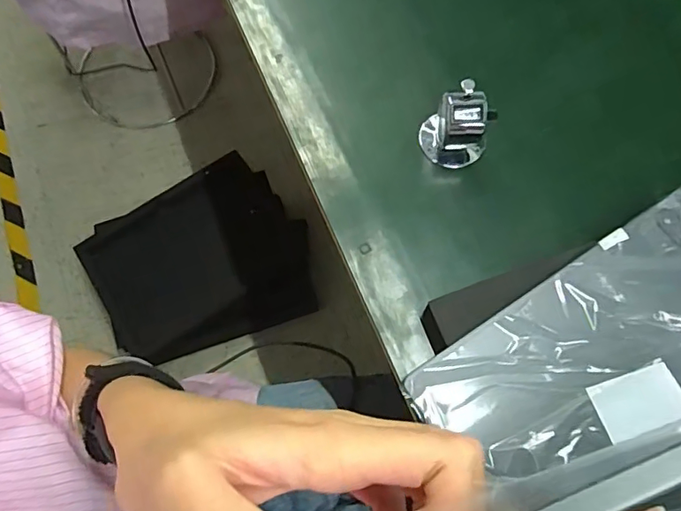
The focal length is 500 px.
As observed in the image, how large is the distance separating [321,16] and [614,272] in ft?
1.136

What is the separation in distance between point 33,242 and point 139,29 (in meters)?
0.635

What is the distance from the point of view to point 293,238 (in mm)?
1118

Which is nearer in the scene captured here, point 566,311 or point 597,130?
point 566,311

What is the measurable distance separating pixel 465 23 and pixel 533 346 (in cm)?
32.0

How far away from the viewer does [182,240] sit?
42.26 inches

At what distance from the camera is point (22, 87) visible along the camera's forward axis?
4.521ft

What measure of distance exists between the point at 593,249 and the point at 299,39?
1.039 feet

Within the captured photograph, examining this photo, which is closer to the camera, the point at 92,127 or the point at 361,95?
the point at 361,95

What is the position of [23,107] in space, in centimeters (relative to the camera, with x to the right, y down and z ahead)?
(-90.9, -42.5, 135.2)

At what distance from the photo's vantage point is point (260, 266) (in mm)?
1108

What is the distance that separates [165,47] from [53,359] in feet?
3.586

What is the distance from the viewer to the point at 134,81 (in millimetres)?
1385

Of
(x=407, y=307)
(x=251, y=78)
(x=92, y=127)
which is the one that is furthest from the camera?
(x=251, y=78)

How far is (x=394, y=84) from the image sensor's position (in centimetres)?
46.2

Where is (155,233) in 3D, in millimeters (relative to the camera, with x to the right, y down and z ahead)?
(-409, -48, 1062)

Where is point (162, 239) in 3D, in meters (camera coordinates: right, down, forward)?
(-0.392, -0.036, 1.065)

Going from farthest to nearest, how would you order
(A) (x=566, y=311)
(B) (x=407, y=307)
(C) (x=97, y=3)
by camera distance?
(C) (x=97, y=3)
(B) (x=407, y=307)
(A) (x=566, y=311)

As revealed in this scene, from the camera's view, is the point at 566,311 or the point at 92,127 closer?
the point at 566,311

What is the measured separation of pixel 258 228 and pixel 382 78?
69.2 cm

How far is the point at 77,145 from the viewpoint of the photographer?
4.231 ft

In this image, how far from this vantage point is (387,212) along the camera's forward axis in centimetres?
41.6

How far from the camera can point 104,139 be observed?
1300 mm
